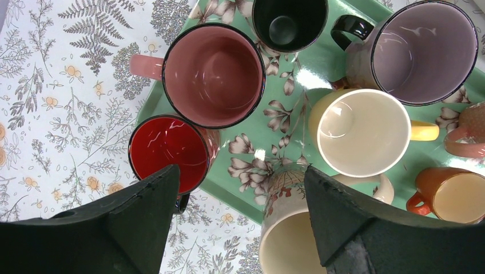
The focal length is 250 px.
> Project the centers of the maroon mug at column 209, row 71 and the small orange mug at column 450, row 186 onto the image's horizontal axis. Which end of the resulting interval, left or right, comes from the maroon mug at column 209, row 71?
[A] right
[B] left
[B]
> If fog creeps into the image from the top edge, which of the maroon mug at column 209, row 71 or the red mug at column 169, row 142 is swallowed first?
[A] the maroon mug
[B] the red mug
[A]
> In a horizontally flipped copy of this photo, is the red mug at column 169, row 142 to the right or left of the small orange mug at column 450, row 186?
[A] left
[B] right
[B]
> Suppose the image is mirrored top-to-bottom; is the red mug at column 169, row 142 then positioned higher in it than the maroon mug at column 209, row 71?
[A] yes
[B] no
[A]
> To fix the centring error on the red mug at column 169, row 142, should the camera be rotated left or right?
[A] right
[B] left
[B]
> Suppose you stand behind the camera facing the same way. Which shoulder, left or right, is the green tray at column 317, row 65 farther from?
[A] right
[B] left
[B]
